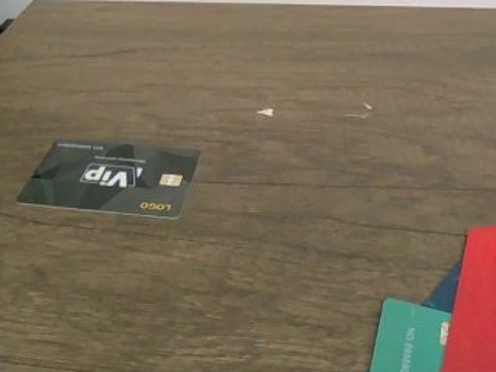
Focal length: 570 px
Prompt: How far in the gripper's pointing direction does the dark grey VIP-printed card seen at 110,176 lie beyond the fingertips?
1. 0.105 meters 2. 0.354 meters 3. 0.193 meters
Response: 3

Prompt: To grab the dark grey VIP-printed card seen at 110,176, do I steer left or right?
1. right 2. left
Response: 2

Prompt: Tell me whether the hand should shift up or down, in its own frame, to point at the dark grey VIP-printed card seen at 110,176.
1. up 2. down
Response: 2

